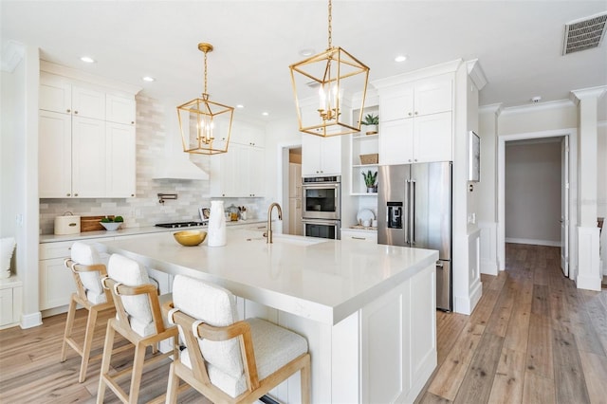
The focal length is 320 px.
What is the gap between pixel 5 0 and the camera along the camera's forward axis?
2377mm

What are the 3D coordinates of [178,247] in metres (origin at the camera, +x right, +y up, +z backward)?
(-0.97, -0.36, -2.46)

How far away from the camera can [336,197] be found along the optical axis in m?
4.59

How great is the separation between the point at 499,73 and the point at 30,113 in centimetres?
507

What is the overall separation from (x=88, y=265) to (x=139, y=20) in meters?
1.99

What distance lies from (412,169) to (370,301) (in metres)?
2.68

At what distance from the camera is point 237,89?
434 cm

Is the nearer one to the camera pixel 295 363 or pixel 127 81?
pixel 295 363

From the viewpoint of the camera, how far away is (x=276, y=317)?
173 cm

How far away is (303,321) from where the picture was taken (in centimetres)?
161

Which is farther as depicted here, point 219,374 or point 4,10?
point 4,10

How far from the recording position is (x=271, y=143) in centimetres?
612

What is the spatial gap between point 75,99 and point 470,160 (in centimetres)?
457

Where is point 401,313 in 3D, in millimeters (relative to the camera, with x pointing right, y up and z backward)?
(549, -623, -1769)

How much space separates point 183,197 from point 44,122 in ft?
6.75

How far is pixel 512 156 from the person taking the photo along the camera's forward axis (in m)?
8.76

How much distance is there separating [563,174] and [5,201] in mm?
7894

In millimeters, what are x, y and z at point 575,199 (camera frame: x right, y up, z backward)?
(4059, 35, -4723)

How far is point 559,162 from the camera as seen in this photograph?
8.08m

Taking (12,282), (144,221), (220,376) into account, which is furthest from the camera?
(144,221)

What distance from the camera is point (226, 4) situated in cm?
239

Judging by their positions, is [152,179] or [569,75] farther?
[152,179]

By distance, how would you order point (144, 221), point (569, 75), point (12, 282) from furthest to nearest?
point (144, 221)
point (569, 75)
point (12, 282)
